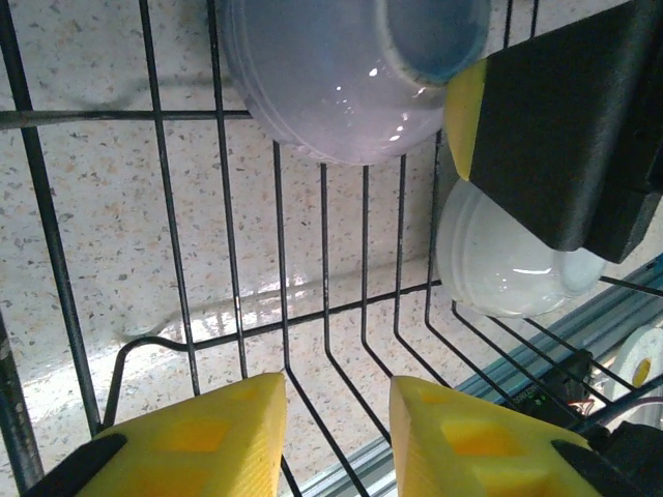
A straight line from the surface at (563, 433) to the surface at (407, 238) would be 8.4 in long.
In this image, the depth of the surface at (207, 213) is roughly 8.1 in.
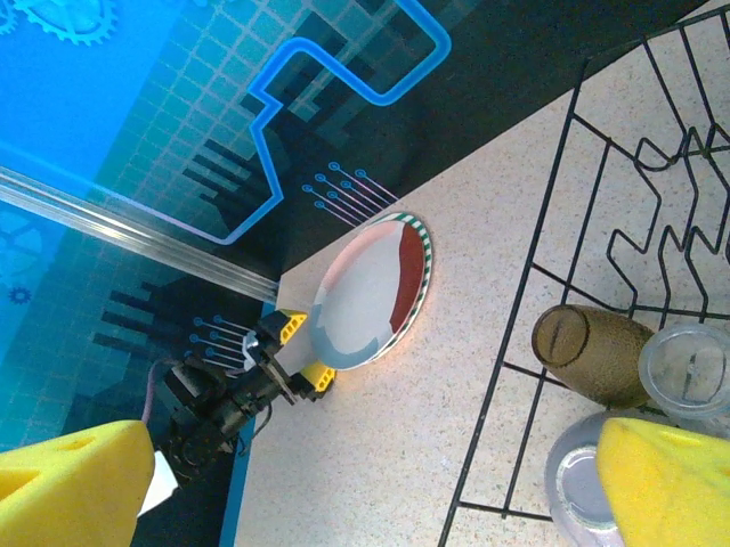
A straight line from the surface at (558, 333) to the surface at (534, 130) would be 13.5 in long.
In this image, the depth of the surface at (558, 333) is roughly 13.0 in.
